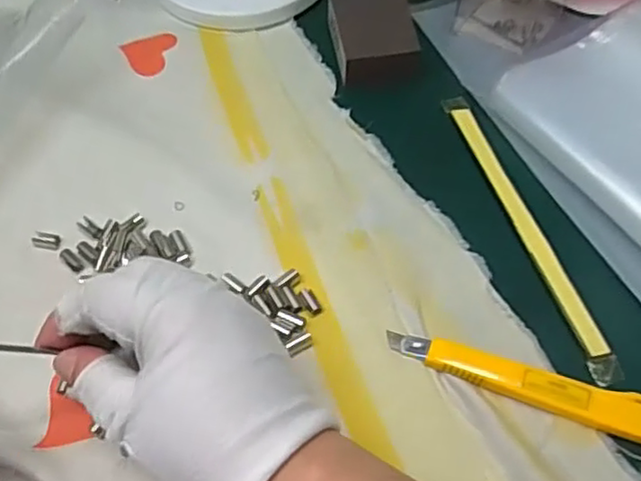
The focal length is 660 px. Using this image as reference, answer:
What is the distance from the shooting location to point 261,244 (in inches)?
14.57

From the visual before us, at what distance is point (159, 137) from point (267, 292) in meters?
0.135

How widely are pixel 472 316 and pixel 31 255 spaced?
0.247 meters

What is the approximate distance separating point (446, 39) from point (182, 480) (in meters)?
0.358

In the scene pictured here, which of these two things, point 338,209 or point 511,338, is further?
point 338,209

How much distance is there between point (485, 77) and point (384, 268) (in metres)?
0.162

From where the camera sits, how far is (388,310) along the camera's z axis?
0.347m

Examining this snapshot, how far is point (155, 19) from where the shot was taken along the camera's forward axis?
48.5 centimetres

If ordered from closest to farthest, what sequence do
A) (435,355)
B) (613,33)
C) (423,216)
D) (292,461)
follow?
(292,461) → (435,355) → (423,216) → (613,33)

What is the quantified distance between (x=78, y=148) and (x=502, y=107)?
26.2 cm

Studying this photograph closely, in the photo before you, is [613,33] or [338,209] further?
[613,33]

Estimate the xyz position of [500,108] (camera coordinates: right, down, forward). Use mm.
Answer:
(110, -80, 426)

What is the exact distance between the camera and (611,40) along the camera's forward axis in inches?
17.15

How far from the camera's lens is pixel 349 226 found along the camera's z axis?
0.381 metres

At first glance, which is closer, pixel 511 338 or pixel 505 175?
pixel 511 338

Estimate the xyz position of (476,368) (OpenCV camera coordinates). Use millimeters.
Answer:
(75, 62, 322)

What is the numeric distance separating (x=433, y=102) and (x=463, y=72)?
1.26 inches

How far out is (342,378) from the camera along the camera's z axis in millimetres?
325

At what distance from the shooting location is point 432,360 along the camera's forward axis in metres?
0.325

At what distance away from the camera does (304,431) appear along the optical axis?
23.7cm

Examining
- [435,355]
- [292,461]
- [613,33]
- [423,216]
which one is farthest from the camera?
[613,33]

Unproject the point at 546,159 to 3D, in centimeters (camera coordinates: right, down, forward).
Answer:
(13.3, -4.7, 41.0)

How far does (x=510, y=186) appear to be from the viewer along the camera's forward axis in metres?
0.394
